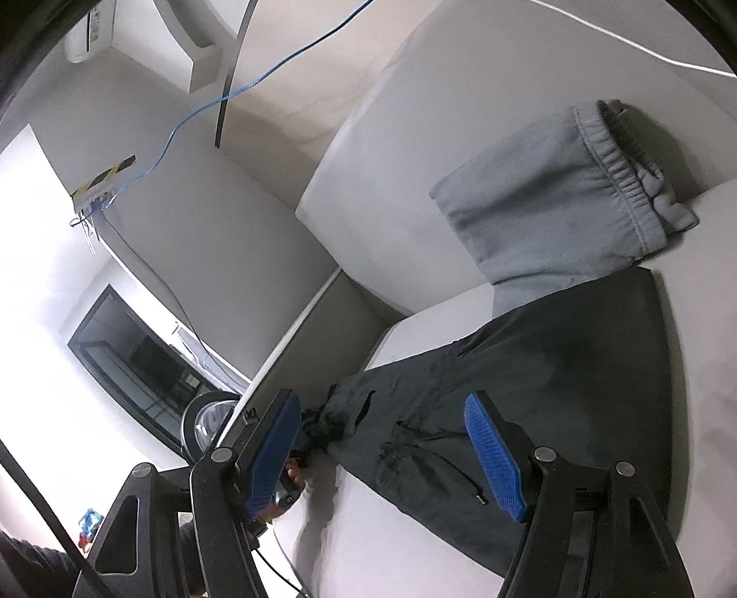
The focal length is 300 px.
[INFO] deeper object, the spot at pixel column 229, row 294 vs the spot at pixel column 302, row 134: The spot at pixel column 229, row 294
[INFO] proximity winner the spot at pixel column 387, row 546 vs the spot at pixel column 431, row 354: The spot at pixel column 387, row 546
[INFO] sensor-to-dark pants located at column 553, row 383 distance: 8.7 in
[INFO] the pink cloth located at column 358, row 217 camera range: Can't see any pink cloth
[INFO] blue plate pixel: Blue plate not visible
